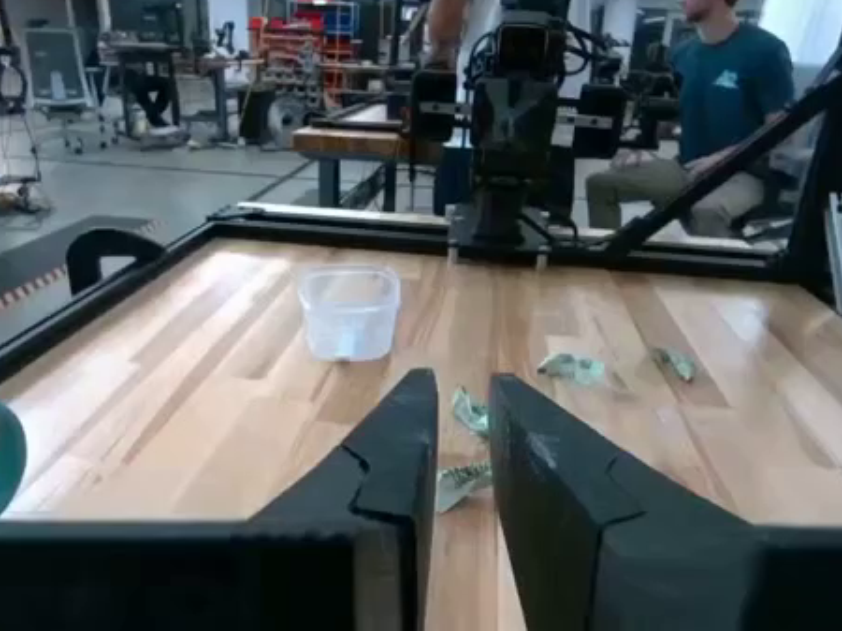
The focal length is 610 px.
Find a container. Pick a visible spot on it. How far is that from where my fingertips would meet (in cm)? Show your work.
Where the fingertips would meet: pixel (471, 406), depth ≈ 11.0 cm
Container: pixel (369, 283), depth ≈ 57.3 cm
Ahead = object depth - fingertip depth = 57.3 - 11.0 = 46.3 cm
Right of the fingertips ≈ -5.3 cm
Down from the fingertips ≈ -3.5 cm
Total distance = √(ahead² + right² + down²) = √(46.3² + (-5.3)² + (-3.5)²) = 46.7 cm
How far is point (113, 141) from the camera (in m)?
5.10
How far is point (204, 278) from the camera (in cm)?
66.0
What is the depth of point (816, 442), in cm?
41.9
